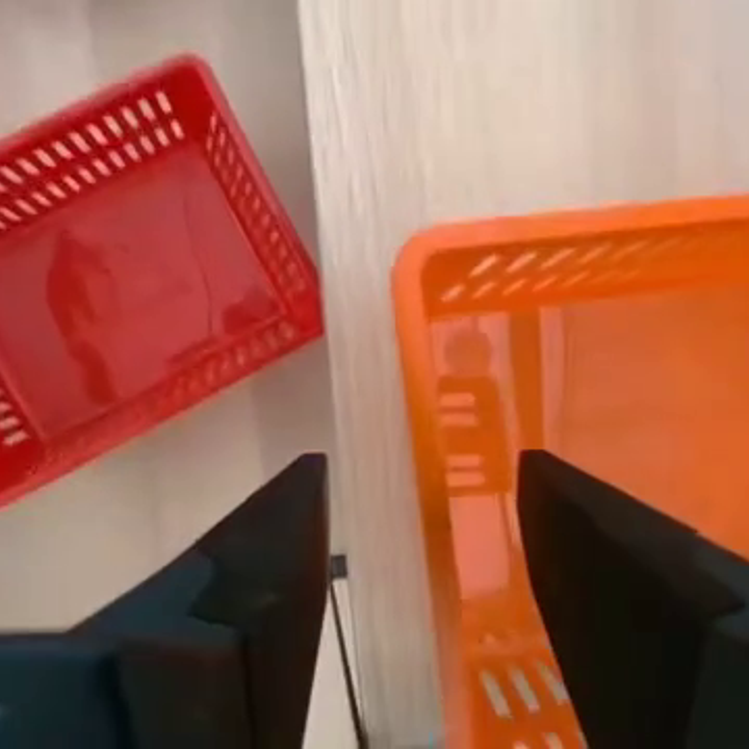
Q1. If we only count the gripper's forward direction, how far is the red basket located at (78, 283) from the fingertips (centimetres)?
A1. around 19.5 cm

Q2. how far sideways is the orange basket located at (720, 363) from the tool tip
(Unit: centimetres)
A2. right: 8.9 cm

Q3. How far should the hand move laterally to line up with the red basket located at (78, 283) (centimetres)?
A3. left: 13.4 cm

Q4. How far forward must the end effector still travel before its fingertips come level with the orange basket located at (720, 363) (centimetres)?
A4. around 7.9 cm

